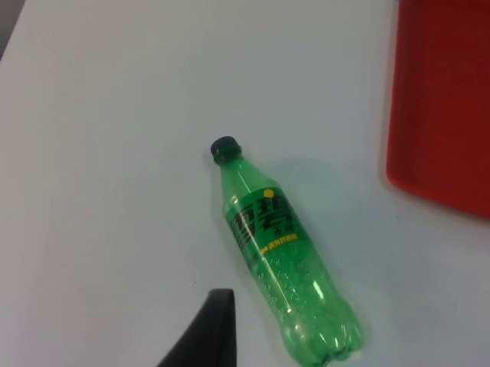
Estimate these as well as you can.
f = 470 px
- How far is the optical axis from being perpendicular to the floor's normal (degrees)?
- around 57 degrees
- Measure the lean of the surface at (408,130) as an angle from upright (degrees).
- around 74 degrees
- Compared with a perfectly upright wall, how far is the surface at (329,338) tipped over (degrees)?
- around 74 degrees
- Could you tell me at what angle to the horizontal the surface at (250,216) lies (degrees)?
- around 27 degrees
